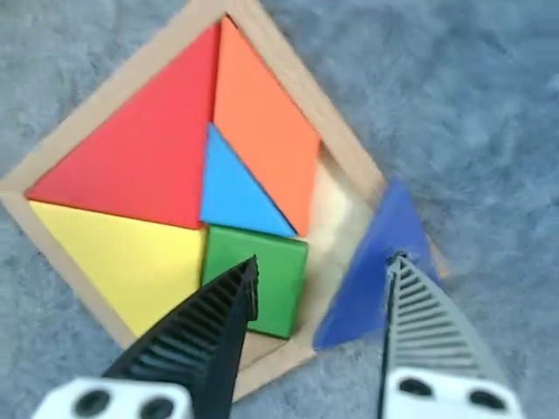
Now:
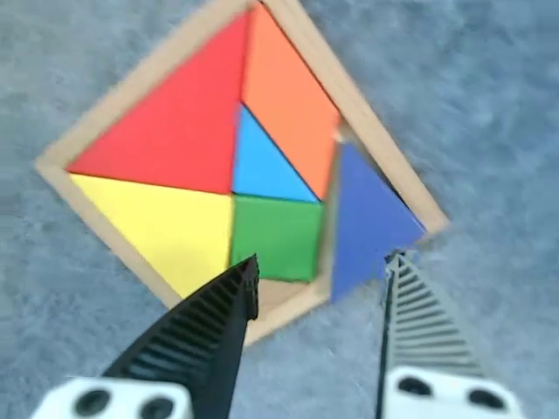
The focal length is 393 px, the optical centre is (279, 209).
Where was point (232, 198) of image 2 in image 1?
[203, 231]
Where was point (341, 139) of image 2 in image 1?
[322, 166]
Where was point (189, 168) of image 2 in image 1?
[154, 197]
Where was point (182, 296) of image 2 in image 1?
hidden
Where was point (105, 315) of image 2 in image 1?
[65, 364]
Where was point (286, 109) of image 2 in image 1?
[257, 131]
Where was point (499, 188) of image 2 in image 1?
[509, 222]
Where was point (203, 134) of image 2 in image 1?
[169, 159]
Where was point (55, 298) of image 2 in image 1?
[15, 343]
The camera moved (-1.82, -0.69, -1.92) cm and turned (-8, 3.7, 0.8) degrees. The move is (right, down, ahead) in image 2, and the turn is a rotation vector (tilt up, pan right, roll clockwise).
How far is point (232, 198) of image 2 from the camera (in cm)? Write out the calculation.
Same point in image 1: (203, 231)
Lens distortion: small
With the camera's turn undone = (203, 231) rotated by (8, -3.7, -0.8) degrees = (176, 177)
Shift in x = 176 - 232 = -56 px
Pixels from centre = 176 - 279 = -103 px
Depth = (focal length * move right - pixels from centre * move ahead) / shift = (393 * (-1.82) - (-103) * (-1.92)) / (-56) = (-715.26 - 197.76) / (-56) = -913.02 / (-56) = 16.3 cm
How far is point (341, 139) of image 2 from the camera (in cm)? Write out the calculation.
Same point in image 1: (322, 166)
Lens distortion: small
With the camera's turn undone = (322, 166) rotated by (8, -3.7, -0.8) degrees = (296, 109)
Shift in x = 296 - 341 = -45 px
Pixels from centre = 296 - 279 = 17 px
Depth = (focal length * move right - pixels from centre * move ahead) / shift = (393 * (-1.82) - 17 * (-1.92)) / (-45) = (-715.26 - (-32.64)) / (-45) = -682.62 / (-45) = 15.2 cm
